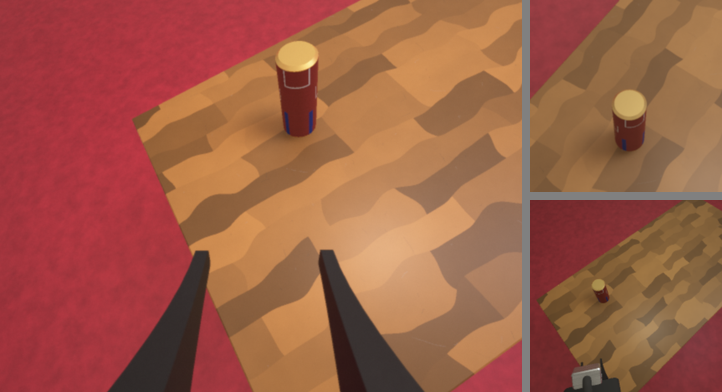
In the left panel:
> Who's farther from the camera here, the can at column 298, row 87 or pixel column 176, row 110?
That would be pixel column 176, row 110.
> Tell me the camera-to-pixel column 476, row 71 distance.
It's roughly 446 mm from the lens.
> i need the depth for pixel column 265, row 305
Pixel column 265, row 305 sits about 340 mm away.
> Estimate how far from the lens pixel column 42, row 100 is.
1704 mm or so.
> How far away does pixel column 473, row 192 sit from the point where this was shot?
It's 361 mm away.
